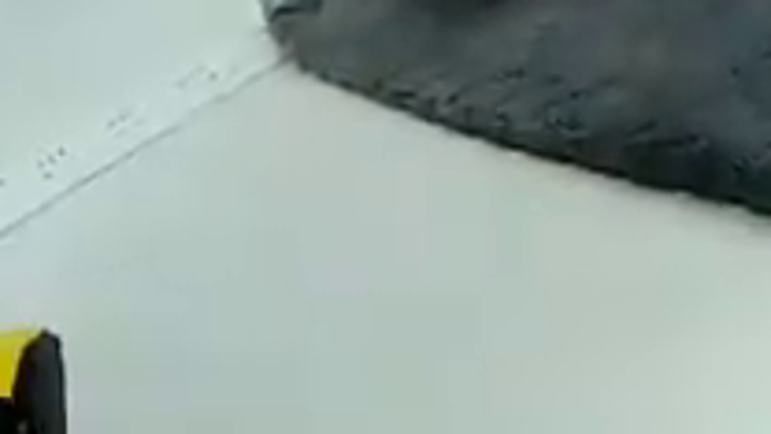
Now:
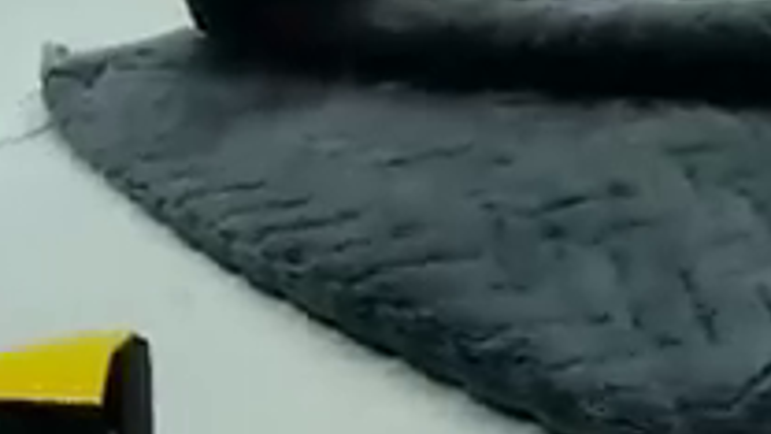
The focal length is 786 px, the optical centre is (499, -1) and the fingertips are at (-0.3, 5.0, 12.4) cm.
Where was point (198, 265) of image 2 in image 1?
[481, 150]
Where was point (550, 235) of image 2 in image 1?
out of view
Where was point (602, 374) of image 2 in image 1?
out of view
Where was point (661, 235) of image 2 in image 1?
out of view
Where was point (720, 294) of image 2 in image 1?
out of view
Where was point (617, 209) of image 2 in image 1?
out of view
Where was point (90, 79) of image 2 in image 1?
[315, 11]
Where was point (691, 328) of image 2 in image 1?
out of view
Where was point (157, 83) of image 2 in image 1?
[382, 3]
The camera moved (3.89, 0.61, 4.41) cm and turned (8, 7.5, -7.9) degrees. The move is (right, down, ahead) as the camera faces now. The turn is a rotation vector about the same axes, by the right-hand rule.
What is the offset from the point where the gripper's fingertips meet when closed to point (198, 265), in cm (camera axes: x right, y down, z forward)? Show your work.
Match in image 1: (481, 150)
Lens distortion: too large to triangulate
Depth: about 21.2 cm
Right of the camera: about -9.0 cm
Down from the camera: about 7.9 cm
Offset = (right, down, depth) - fingertips = (-9.0, 7.9, 21.2) - (-0.3, 5.0, 12.4) = (-8.7, 2.9, 8.8) cm
Between the fingers? no
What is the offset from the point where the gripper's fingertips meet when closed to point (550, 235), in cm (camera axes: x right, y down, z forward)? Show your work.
Match in image 1: out of view, so can't triangulate
Depth: about 20.7 cm
Right of the camera: about 1.4 cm
Down from the camera: about 6.4 cm
Offset = (right, down, depth) - fingertips = (1.4, 6.4, 20.7) - (-0.3, 5.0, 12.4) = (1.7, 1.4, 8.3) cm
Between the fingers? no
